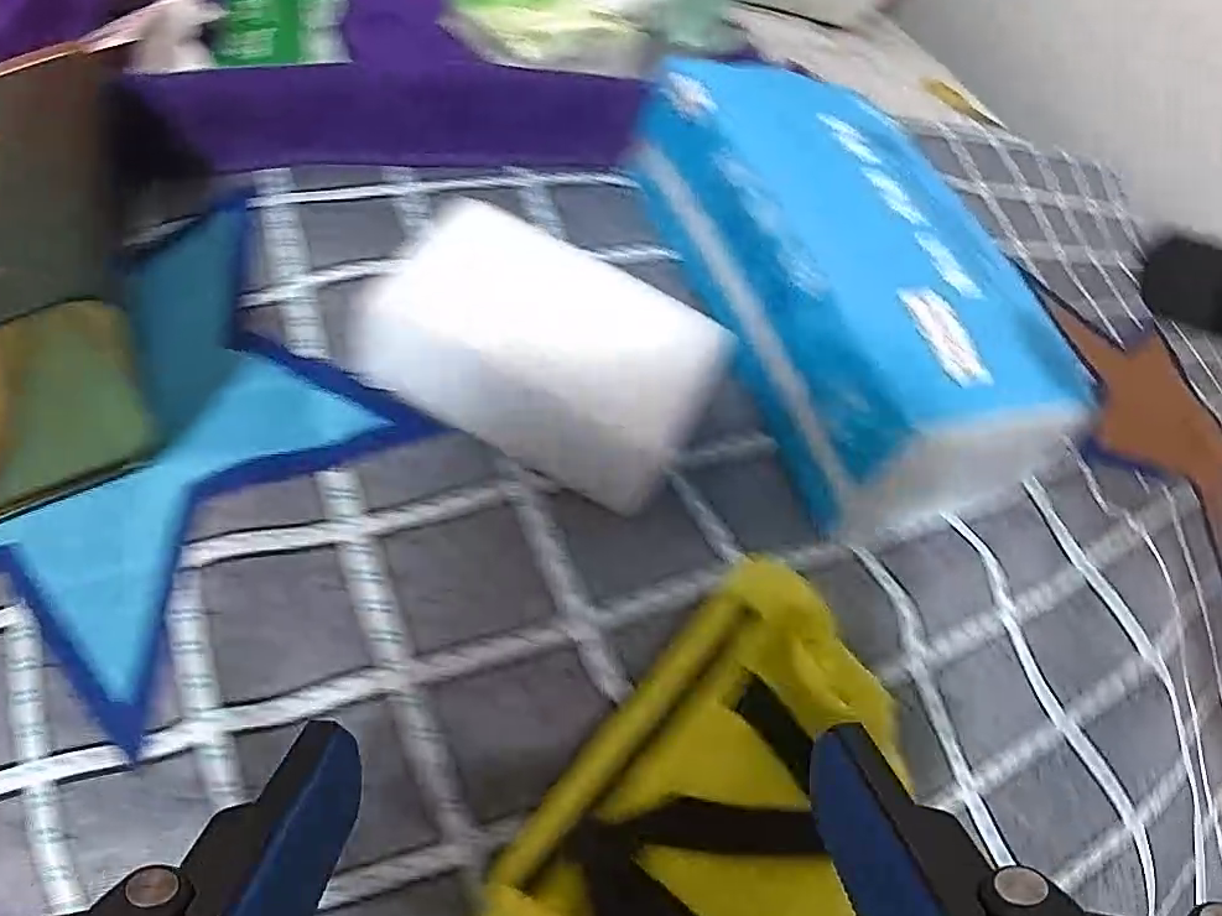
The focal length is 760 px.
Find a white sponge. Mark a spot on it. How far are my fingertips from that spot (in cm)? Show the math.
Where the fingertips would meet: pixel (584, 733), depth ≈ 13.1 cm
White sponge: pixel (519, 337), depth ≈ 17.0 cm
Forward = object depth − fingertip depth = 17.0 − 13.1 = 3.9 cm
Right of the fingertips ≈ -1.5 cm
Down from the fingertips ≈ -8.0 cm
Straight-line distance = √(forward² + right² + down²) = √(3.9² + (-1.5)² + (-8.0)²) = 9.0 cm
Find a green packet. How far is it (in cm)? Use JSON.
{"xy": [277, 25], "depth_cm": 25.2}
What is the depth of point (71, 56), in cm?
14.5
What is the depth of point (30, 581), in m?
0.14
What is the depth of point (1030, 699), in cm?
19.6
